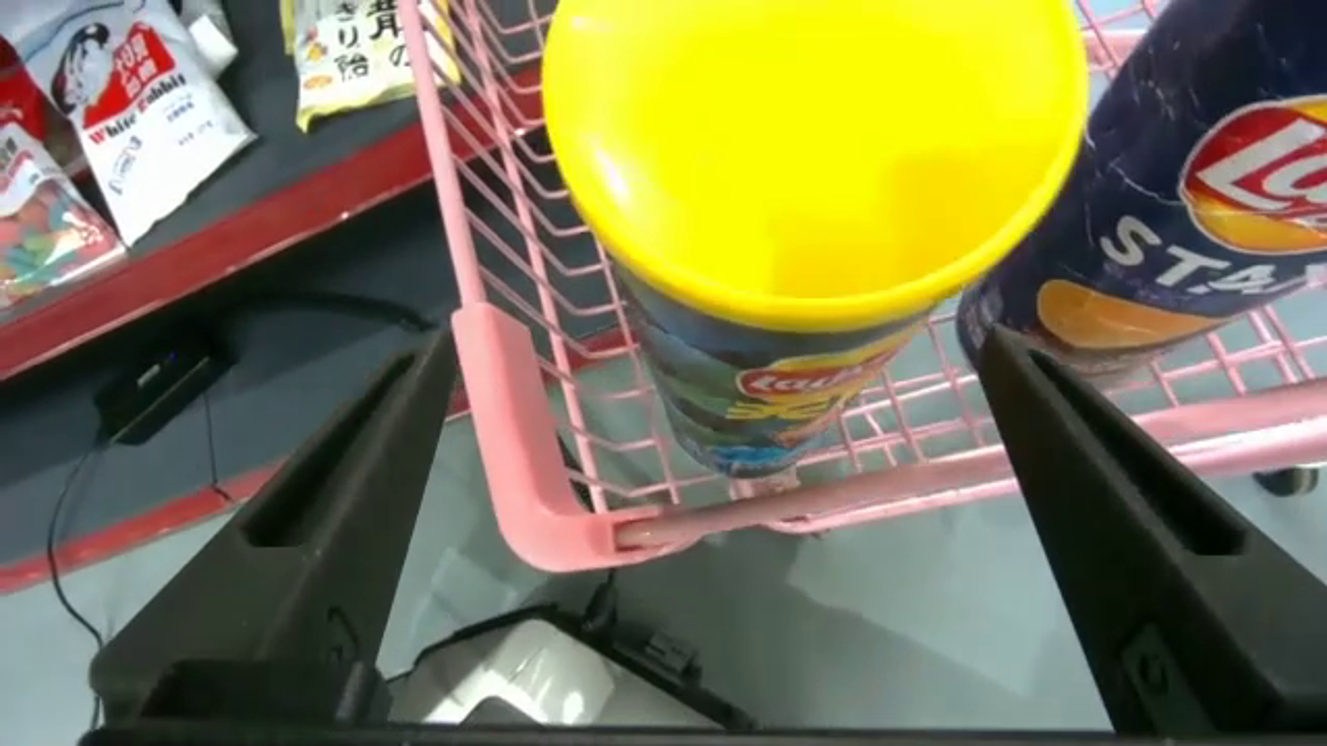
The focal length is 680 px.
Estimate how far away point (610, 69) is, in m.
0.088
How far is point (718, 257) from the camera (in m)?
0.085
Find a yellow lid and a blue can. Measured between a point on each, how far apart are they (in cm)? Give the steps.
Yellow lid: at (817, 146), depth ≈ 8.6 cm
Blue can: at (1176, 239), depth ≈ 14.7 cm
Difference across the image ≈ 9.2 cm
Depth difference = 14.7 - 8.6 = 6.1 cm
Straight-line distance = sqrt(difference across the image^2 + depth difference^2) = sqrt(9.2^2 + 6.1^2) = 11.0 cm
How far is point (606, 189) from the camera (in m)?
0.086
